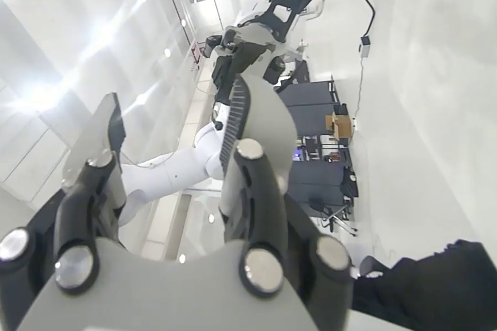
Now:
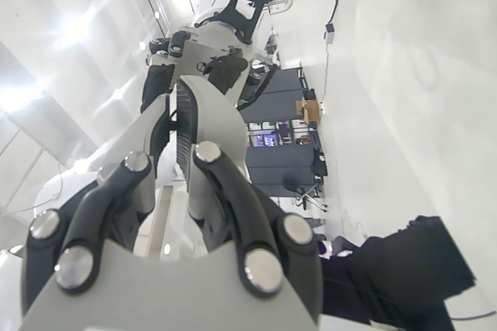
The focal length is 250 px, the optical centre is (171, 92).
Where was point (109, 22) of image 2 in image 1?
[137, 28]
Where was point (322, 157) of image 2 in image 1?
[353, 177]
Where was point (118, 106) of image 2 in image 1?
[141, 111]
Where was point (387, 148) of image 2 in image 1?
[427, 170]
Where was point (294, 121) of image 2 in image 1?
[323, 137]
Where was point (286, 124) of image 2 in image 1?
[314, 139]
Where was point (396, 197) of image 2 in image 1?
[435, 225]
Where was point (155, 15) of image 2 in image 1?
[182, 23]
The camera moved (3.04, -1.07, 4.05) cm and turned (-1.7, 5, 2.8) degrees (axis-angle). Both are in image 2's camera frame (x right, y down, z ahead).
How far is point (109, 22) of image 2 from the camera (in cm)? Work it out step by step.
Same point in image 1: (137, 28)
Lens distortion: small
With the camera's turn undone = (137, 28) rotated by (1.7, -5, -2.8) degrees = (111, 21)
Disparity in x = 111 − 109 = 2 px, too small to triangulate
Estimated depth ≈ 603.0 cm
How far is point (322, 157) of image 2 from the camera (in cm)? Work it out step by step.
Same point in image 1: (353, 177)
Lens distortion: small
With the camera's turn undone = (353, 177) rotated by (1.7, -5, -2.8) degrees = (324, 156)
Disparity in x = 324 − 322 = 2 px, too small to triangulate
Estimated depth ≈ 426.6 cm
